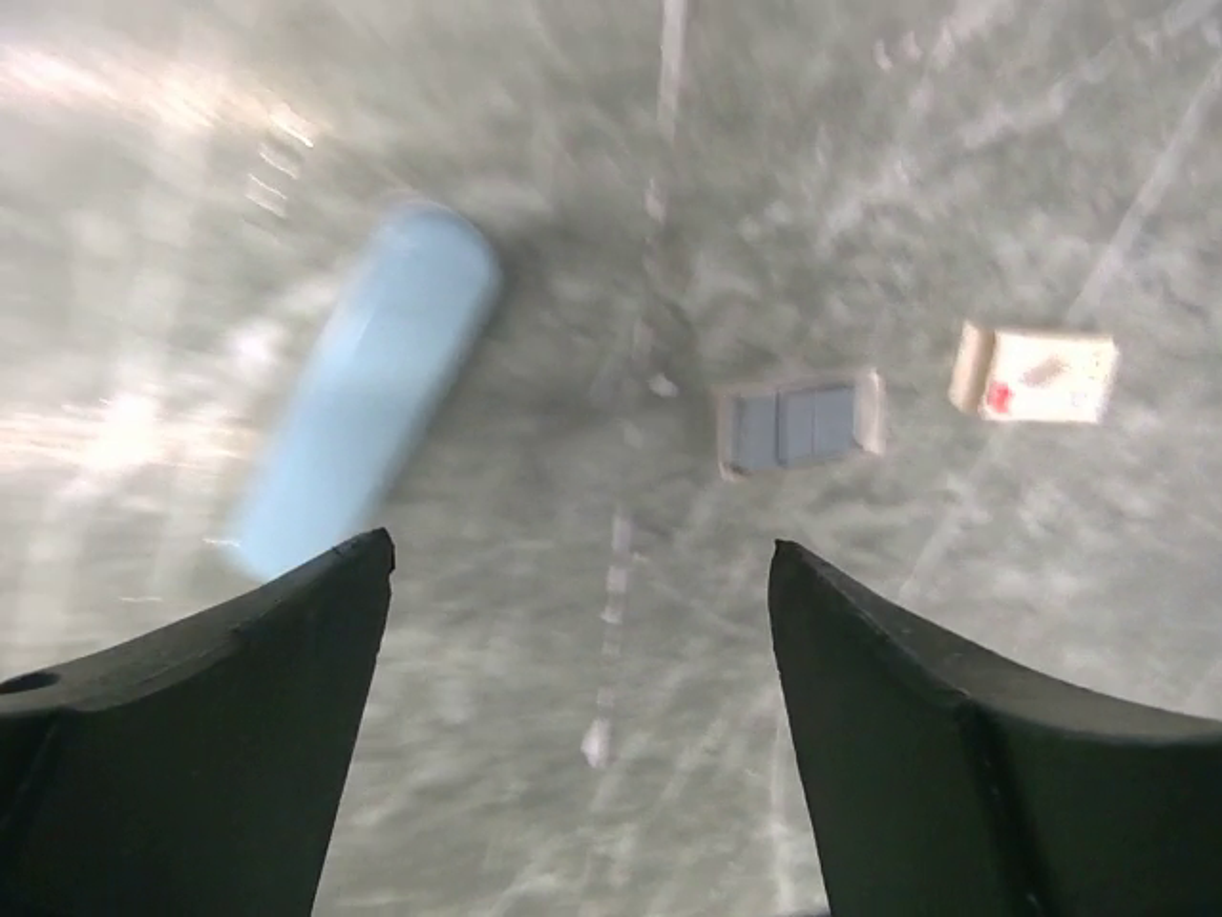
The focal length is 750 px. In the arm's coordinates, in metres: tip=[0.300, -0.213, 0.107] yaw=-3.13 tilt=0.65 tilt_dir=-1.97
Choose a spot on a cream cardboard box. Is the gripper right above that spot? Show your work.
Cream cardboard box: pixel (1045, 377)
Spot straight below the gripper: (503, 436)
Error right in the picture ≈ 0.193 m
Error up in the picture ≈ 0.015 m
Picture right, in the arm's axes = (cos(yaw), sin(yaw)) = (cos(-3.13), sin(-3.13)) = (-1.000, -0.012)
Picture up, in the arm's axes = (-sin(yaw), cos(yaw)) = (0.012, -1.000)
Move = error right * picture right + error up * picture up = 0.193 * (-1.000, -0.012) + 0.015 * (0.012, -1.000) = (-0.193, -0.017) m
New position = tip + move = (0.300, -0.213) + (-0.193, -0.017) = (0.107, -0.230) m
Distance to move = sqrt((-0.193)^2 + (-0.017)^2) = 0.194 m
Lined up (within 0.02 m)? 0.194 >= 0.02, so no
